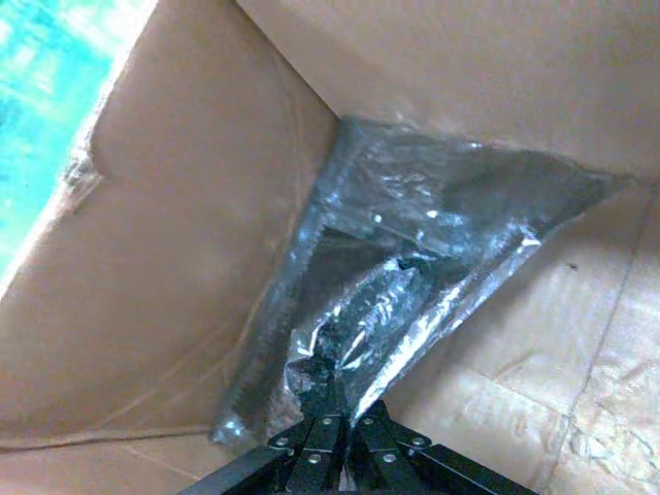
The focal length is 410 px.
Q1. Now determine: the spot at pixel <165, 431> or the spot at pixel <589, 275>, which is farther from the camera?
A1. The spot at pixel <165, 431>.

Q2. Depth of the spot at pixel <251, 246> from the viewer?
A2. Approximately 25.1cm.

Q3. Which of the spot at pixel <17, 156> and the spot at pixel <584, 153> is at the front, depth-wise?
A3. The spot at pixel <584, 153>.

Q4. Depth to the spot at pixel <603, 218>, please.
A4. Approximately 19.9cm.

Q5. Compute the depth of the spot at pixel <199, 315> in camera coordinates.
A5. Approximately 23.6cm.

